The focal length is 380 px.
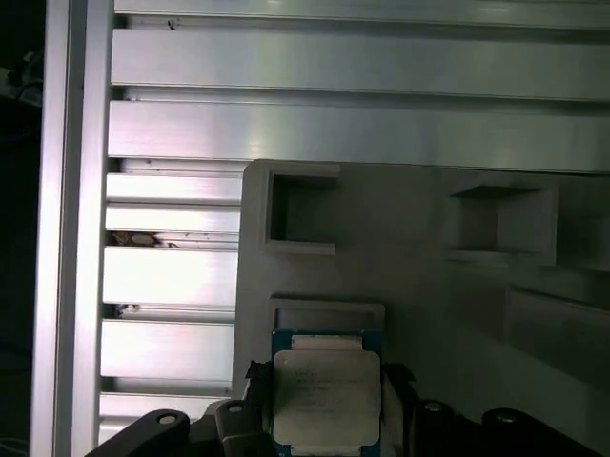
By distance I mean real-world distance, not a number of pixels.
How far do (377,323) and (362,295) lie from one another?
18 mm

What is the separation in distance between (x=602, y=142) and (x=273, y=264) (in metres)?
0.191

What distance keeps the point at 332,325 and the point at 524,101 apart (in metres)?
0.160

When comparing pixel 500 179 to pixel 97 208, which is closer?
pixel 500 179

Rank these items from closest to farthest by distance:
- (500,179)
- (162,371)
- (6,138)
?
(500,179), (162,371), (6,138)

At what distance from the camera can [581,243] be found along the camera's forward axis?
19.4cm

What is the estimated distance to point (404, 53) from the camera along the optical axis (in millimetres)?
204

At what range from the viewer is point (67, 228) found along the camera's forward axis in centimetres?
20.4

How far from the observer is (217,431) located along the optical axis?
0.318 ft

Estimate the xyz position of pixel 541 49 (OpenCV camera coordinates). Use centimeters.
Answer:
(12.9, -10.0, 20.3)

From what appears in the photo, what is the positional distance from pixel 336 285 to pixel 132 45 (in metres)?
0.171

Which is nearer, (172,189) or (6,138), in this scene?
(172,189)

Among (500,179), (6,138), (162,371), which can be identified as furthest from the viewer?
(6,138)

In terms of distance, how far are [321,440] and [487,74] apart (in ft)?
0.655

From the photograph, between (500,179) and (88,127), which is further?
(88,127)

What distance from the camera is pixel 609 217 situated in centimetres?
17.9

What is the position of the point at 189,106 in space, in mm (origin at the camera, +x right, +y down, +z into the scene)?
(-63, -69, 203)

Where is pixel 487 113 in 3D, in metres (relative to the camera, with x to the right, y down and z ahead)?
(0.099, -0.065, 0.203)

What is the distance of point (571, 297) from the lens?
198 millimetres

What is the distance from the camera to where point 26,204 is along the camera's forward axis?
1001 millimetres

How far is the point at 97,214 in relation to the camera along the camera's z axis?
0.204 meters

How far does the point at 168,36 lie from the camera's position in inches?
8.03

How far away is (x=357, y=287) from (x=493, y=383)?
88 mm
